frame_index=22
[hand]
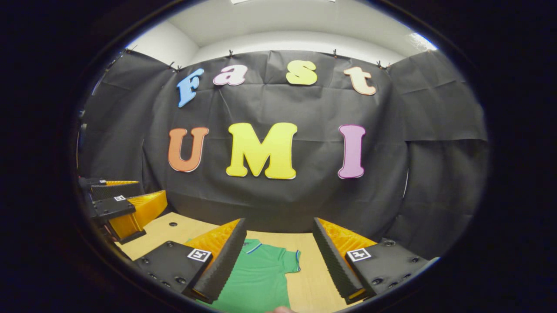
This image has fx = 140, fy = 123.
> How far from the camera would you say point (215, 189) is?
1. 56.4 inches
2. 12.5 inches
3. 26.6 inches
3. 26.6 inches
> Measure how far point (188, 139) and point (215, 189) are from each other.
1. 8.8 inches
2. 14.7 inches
2. 14.7 inches
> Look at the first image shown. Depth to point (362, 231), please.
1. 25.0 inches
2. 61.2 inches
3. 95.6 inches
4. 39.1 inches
1. 25.0 inches
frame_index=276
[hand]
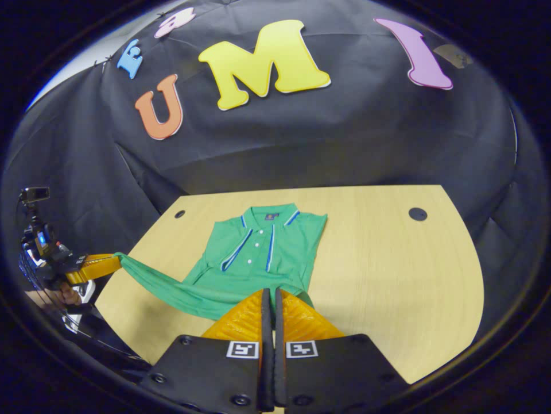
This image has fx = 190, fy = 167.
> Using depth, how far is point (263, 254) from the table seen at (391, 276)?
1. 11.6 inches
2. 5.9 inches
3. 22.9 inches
1. 11.6 inches
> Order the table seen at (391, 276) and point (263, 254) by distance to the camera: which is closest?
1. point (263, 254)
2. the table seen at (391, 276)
2. the table seen at (391, 276)
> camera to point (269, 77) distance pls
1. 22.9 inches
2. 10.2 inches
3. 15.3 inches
3. 15.3 inches
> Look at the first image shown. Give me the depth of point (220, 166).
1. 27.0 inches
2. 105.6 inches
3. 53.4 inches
1. 27.0 inches
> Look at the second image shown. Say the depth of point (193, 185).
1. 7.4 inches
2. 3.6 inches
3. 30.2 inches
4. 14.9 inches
3. 30.2 inches
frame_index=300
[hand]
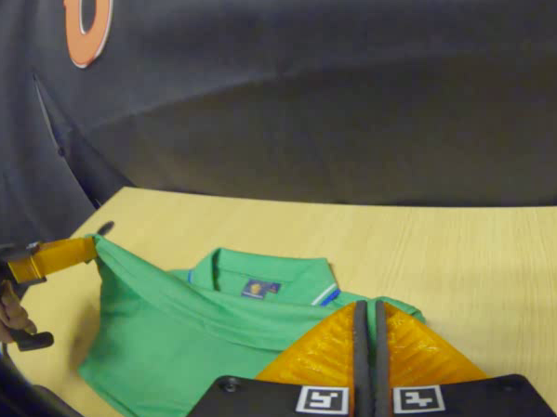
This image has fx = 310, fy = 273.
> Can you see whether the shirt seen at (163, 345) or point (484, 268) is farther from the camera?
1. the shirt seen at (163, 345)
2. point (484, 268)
1. the shirt seen at (163, 345)
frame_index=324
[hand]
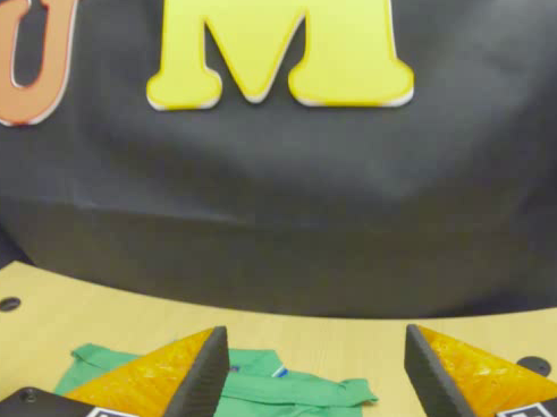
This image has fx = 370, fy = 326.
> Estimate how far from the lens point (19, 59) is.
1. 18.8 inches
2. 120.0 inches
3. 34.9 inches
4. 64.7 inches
1. 18.8 inches
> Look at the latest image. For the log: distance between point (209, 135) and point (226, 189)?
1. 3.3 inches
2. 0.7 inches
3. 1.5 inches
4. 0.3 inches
1. 3.3 inches
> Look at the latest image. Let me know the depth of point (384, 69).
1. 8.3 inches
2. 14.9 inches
2. 14.9 inches
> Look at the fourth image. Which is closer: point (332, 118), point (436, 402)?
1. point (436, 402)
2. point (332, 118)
1. point (436, 402)
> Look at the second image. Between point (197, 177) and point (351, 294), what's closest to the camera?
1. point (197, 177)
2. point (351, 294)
2. point (351, 294)
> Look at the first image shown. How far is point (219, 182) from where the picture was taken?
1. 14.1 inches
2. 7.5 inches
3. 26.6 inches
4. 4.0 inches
3. 26.6 inches
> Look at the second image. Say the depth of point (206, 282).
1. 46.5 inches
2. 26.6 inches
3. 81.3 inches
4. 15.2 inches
4. 15.2 inches
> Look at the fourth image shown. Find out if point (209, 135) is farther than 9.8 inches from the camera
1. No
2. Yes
2. Yes
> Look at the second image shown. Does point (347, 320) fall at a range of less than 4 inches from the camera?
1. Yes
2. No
2. No
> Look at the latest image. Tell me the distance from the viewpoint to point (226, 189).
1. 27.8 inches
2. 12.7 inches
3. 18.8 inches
3. 18.8 inches
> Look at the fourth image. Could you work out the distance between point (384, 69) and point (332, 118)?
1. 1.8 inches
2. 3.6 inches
2. 3.6 inches
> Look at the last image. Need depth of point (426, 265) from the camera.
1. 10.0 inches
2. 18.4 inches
2. 18.4 inches
